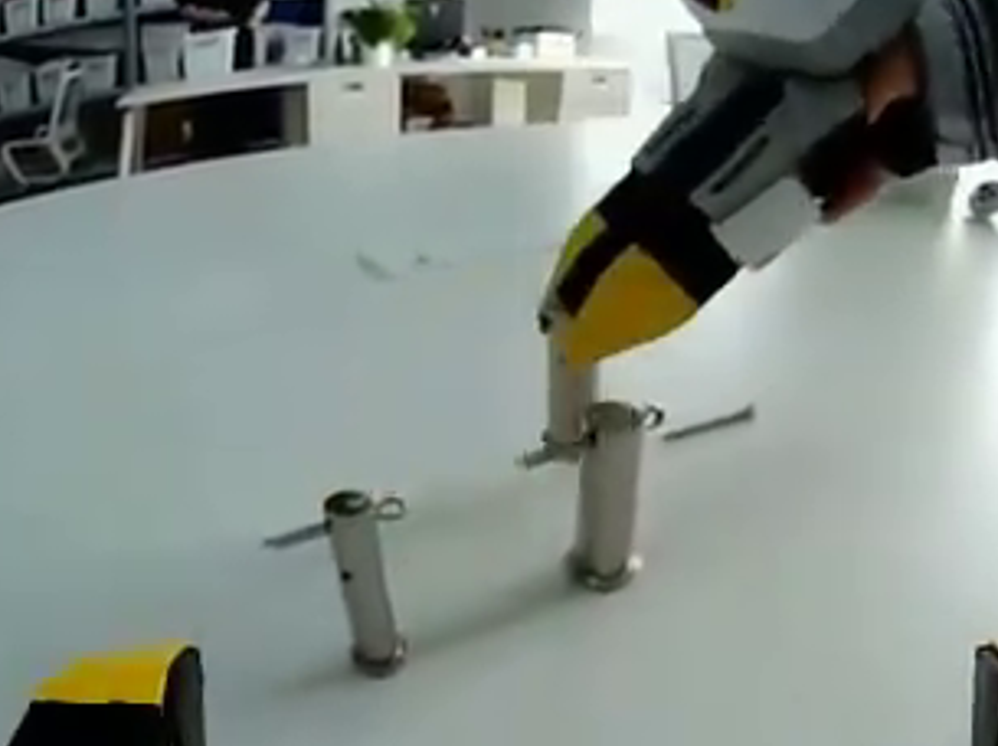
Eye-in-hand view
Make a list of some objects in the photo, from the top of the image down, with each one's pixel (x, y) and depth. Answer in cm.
- white storage bin: [296, 44]; 434.0 cm
- white storage bin: [204, 53]; 269.5 cm
- gray office chair: [688, 53]; 166.3 cm
- white desk: [325, 103]; 260.5 cm
- gray office chair: [44, 158]; 284.1 cm
- metal cylindrical pin: [351, 518]; 16.5 cm
- metal cylindrical pin: [603, 557]; 22.6 cm

